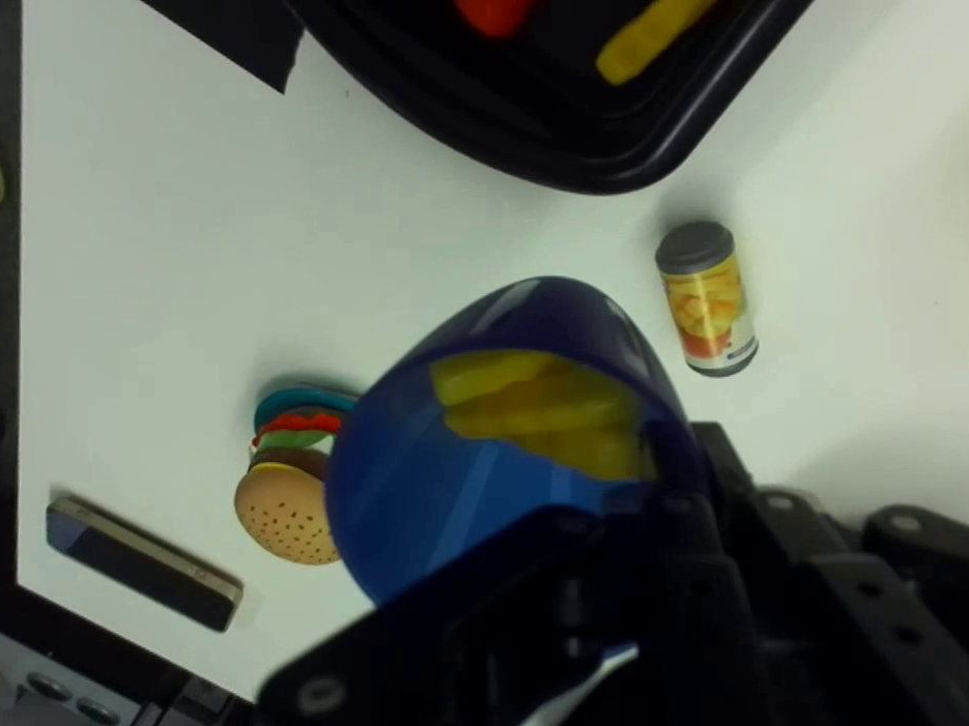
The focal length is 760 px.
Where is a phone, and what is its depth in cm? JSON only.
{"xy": [144, 565], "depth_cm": 54.1}
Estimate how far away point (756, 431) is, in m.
0.332
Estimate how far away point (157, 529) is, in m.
0.528
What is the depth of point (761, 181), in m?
0.258
